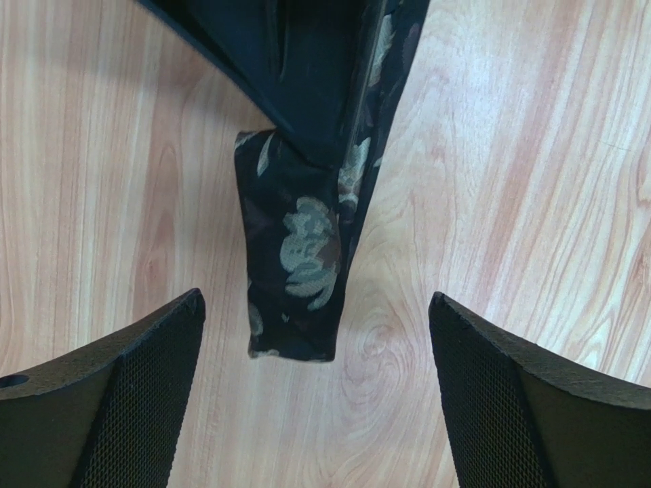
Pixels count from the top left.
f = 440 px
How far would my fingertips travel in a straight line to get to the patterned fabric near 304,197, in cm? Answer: 3.6 centimeters
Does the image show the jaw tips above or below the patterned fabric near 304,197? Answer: below
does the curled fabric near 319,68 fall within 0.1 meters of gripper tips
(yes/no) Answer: yes
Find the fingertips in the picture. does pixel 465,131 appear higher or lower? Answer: higher
